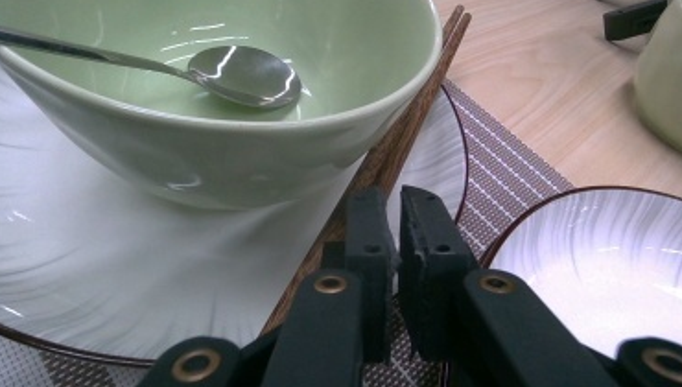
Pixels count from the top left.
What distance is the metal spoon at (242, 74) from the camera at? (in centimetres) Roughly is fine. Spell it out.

sixteen centimetres

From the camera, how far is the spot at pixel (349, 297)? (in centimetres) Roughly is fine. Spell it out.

seven centimetres

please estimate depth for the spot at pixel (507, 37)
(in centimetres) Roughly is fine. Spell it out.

twenty-eight centimetres

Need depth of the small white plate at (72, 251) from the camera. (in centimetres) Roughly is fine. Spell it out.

thirteen centimetres

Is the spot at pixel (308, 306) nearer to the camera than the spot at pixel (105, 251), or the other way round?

the spot at pixel (308, 306)

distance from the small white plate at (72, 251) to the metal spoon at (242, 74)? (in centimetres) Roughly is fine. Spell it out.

nine centimetres

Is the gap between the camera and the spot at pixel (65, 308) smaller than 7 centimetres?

no

